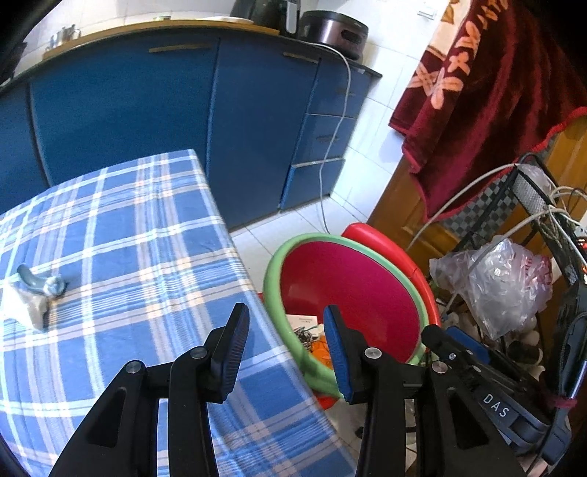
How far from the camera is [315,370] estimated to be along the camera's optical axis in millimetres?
206

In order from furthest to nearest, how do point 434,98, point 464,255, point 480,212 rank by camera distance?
1. point 480,212
2. point 434,98
3. point 464,255

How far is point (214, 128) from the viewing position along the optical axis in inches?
21.58

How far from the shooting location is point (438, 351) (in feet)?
0.436

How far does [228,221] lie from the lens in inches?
35.03

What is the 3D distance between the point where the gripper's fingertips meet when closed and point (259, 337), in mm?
53

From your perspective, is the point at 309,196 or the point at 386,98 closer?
the point at 386,98

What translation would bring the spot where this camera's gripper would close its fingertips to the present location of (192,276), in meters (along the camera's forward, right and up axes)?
(0.054, -0.083, 0.012)

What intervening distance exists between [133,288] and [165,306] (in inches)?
1.49

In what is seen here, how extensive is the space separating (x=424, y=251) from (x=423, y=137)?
546mm

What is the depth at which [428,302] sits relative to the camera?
0.319 metres

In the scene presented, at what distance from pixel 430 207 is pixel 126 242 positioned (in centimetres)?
93.5

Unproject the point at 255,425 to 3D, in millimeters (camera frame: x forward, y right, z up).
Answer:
(121, -22, -120)

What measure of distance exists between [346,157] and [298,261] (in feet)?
3.190

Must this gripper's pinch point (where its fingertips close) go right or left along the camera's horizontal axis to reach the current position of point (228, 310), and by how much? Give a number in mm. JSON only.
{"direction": "left", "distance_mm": 48}

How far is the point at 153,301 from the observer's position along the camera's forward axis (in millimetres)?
162

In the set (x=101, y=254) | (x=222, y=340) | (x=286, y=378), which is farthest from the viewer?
(x=101, y=254)

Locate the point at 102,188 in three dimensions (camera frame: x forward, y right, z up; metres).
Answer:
(0.228, -0.258, 0.088)

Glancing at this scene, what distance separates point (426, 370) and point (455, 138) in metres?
0.855

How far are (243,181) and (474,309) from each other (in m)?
0.781

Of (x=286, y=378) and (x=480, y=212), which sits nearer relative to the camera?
(x=286, y=378)

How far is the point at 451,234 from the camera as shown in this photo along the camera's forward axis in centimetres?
79.6

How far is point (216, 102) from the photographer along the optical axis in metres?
0.488

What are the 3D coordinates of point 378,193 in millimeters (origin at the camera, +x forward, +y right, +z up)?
(1088, 468, 300)

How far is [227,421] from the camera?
0.389 feet

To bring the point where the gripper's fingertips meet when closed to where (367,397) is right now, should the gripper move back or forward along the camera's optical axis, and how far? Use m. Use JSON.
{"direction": "back", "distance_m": 0.066}

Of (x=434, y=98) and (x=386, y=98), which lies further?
(x=386, y=98)
